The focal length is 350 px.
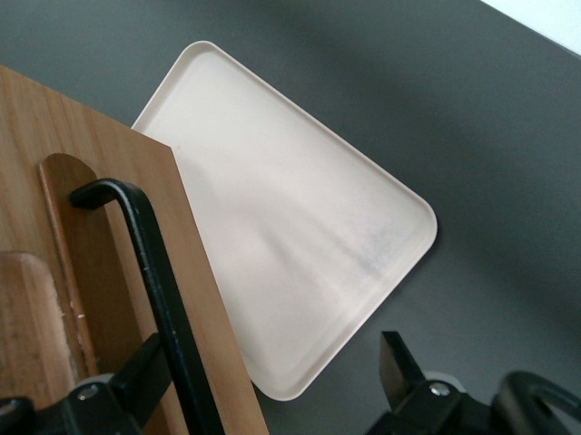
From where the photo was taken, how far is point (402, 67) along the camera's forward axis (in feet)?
1.21

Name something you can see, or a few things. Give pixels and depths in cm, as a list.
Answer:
- handle bar (154,271): 13.8 cm

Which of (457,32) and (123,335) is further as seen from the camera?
(457,32)

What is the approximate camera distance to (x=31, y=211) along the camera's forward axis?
0.15 metres

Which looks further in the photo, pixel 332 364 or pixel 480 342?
pixel 332 364

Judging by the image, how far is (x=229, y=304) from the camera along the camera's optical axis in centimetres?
41.4

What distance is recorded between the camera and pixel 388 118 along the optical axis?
1.219 feet

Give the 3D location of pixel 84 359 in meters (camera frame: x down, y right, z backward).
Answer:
(0.055, -0.081, -0.134)

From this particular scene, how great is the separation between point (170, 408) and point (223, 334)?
0.246 feet

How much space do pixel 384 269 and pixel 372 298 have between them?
0.03 metres

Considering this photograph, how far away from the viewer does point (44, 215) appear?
0.15 m

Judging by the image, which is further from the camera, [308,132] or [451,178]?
[308,132]

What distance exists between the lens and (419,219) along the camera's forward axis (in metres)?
0.35

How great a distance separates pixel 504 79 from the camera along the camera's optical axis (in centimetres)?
33.9

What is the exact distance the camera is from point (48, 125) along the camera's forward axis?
0.18m

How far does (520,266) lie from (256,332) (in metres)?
0.28

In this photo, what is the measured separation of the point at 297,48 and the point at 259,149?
5.00 inches

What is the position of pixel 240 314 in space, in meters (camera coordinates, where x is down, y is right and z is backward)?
(0.113, -0.064, -0.409)
